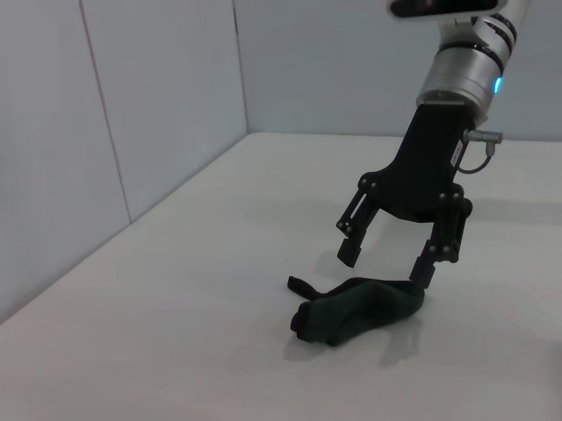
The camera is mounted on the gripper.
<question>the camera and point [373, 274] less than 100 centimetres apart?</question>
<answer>Yes.</answer>
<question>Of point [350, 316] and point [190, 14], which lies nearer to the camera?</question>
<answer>Point [350, 316].</answer>
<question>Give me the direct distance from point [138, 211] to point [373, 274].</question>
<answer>33.4 centimetres.</answer>
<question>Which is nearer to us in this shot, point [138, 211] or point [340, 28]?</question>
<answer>Point [138, 211].</answer>
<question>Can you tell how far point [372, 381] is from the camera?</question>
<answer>42.5 centimetres.</answer>
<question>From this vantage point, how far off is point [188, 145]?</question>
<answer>81.8 centimetres.</answer>
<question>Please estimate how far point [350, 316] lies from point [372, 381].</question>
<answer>5.8 centimetres.</answer>
